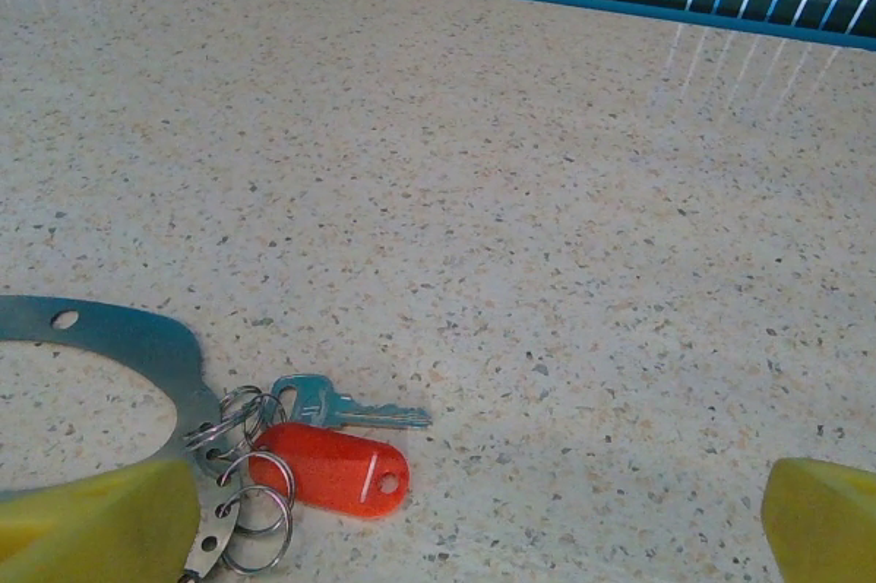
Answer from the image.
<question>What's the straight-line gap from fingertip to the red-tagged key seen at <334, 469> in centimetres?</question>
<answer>roughly 9.0 cm</answer>
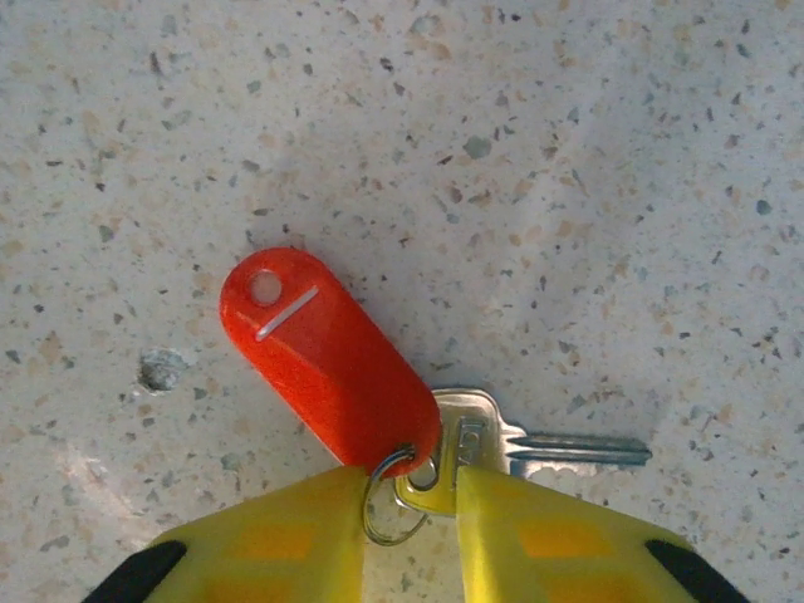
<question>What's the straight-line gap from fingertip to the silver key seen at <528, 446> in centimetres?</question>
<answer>roughly 2.5 cm</answer>
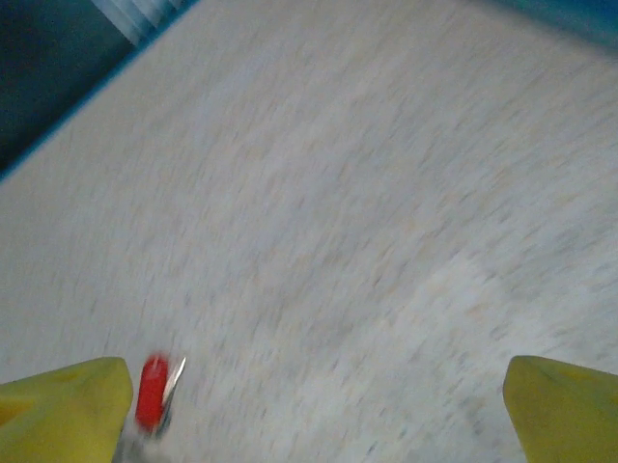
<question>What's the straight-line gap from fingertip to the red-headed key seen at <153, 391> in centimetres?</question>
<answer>roughly 21.1 cm</answer>
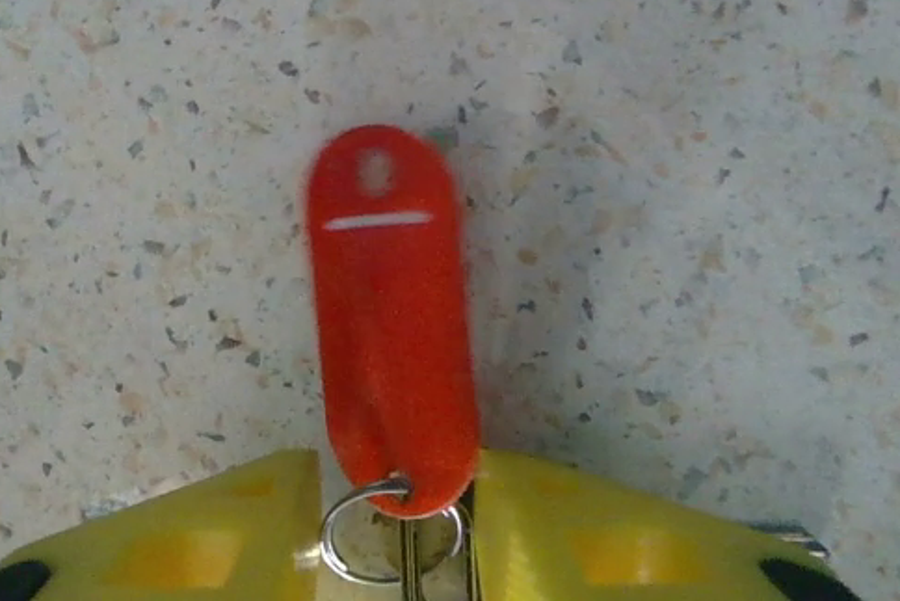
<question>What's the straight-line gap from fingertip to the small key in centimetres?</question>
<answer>roughly 2.5 cm</answer>
